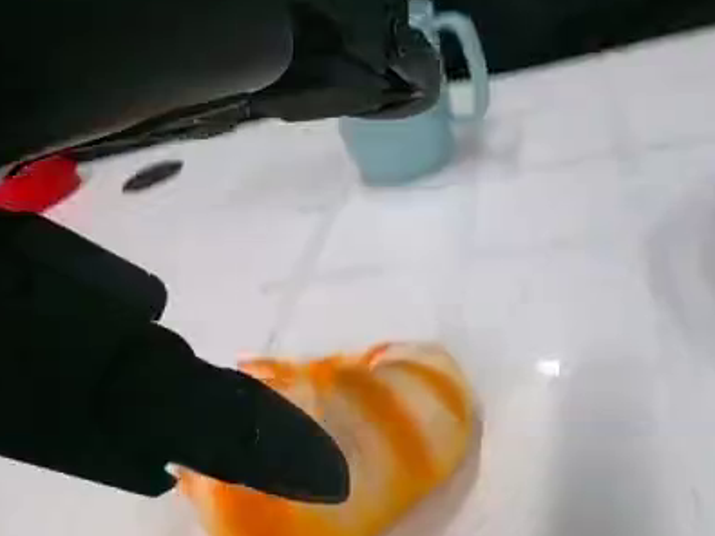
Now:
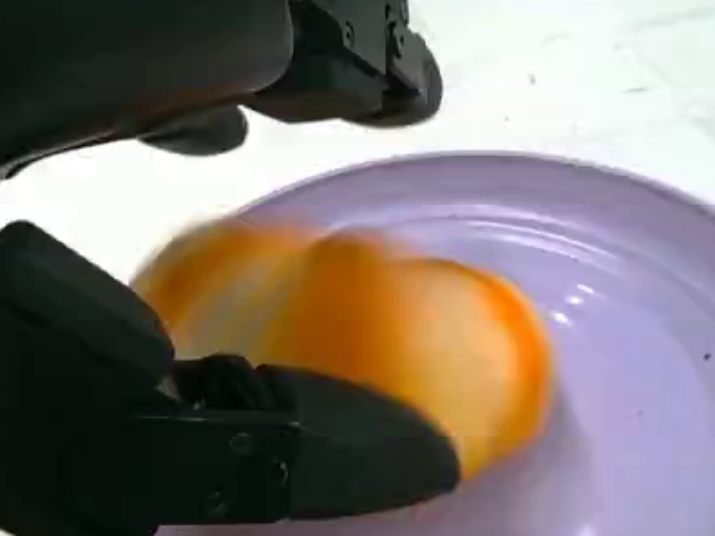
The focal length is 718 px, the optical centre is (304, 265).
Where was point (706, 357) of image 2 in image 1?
out of view
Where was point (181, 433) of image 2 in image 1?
on the gripper
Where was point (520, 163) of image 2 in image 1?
out of view
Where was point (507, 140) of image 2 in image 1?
out of view
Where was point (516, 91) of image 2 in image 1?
out of view
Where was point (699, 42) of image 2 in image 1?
out of view
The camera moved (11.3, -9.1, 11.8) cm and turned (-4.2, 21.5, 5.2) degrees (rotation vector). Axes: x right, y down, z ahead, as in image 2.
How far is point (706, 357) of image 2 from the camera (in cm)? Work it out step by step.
Match in image 1: out of view, so can't triangulate
Depth by eye ≈ 19.2 cm
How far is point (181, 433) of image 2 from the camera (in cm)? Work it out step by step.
Match in image 1: it moves with the camera, so can't triangulate
Depth by eye ≈ 9.5 cm
